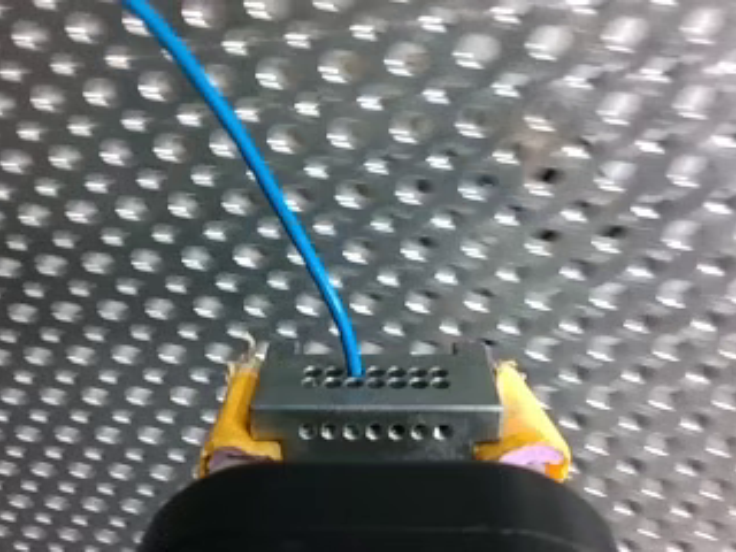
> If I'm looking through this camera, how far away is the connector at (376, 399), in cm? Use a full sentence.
Relative to the camera, the connector at (376, 399) sits at a depth of 11.5 cm.
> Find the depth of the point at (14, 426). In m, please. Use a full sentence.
The point at (14, 426) is at a depth of 0.303 m.
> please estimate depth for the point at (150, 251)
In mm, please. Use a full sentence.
The point at (150, 251) has a depth from the camera of 252 mm.
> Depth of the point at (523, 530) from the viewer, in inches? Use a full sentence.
The depth of the point at (523, 530) is 3.0 in.
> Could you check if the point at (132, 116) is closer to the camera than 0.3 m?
yes
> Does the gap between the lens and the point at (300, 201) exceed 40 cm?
no
